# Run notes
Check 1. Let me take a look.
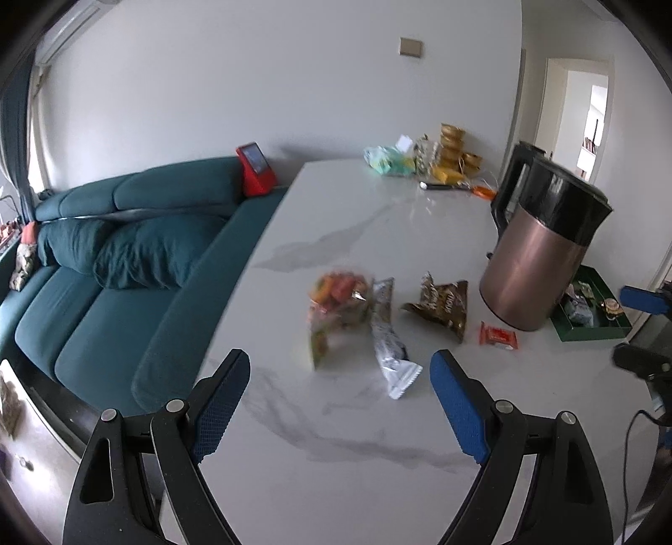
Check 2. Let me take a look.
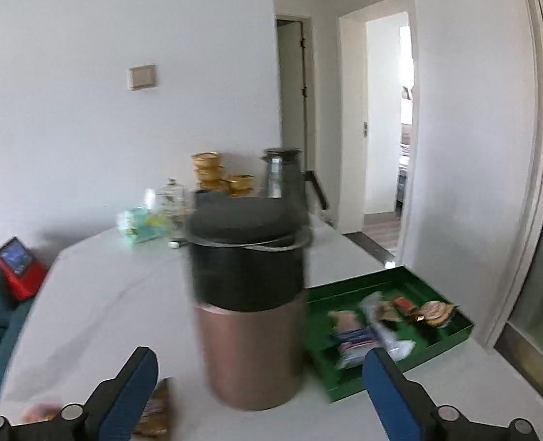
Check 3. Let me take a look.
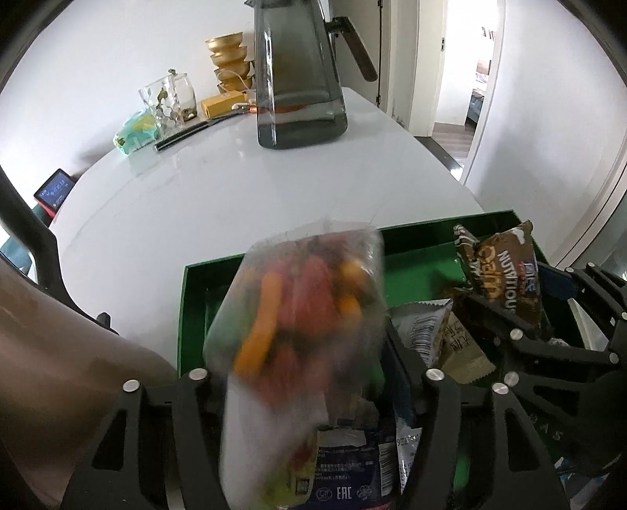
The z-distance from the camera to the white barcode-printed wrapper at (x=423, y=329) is 11.8 centimetres.
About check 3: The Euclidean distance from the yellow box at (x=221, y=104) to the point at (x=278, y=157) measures 28.8 centimetres.
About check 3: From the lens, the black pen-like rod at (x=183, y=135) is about 37.7 centimetres away.
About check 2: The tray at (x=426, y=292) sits 52.9 centimetres from the camera.
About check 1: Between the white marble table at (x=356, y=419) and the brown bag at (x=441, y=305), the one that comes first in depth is the white marble table.
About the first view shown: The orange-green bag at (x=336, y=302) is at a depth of 26.8 centimetres.
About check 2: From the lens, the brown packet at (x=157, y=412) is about 28.3 centimetres away.
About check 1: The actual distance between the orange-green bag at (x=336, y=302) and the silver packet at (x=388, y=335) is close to 6.9 centimetres.
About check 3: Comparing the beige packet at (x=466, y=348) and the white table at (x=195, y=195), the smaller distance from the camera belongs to the beige packet.
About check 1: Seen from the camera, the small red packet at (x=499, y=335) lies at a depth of 29.5 centimetres.
